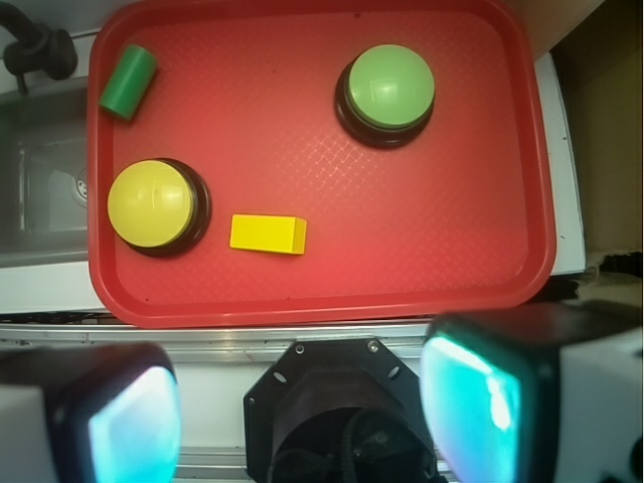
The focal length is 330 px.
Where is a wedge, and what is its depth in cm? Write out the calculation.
Position in the image: (269, 234)
Opposite edges: (231, 231), (306, 236)
Span in pixels = √((306 - 231)² + (236 - 231)²) = 75 px
True span ≈ 6.5 cm
Depth = focal length · true span / span in pixels = 330 · 6.5 / 75 = 28.6 cm
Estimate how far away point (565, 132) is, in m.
0.302
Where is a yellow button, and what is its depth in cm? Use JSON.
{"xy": [152, 204], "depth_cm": 26.4}
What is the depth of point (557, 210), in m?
0.298
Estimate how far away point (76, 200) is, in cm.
31.1
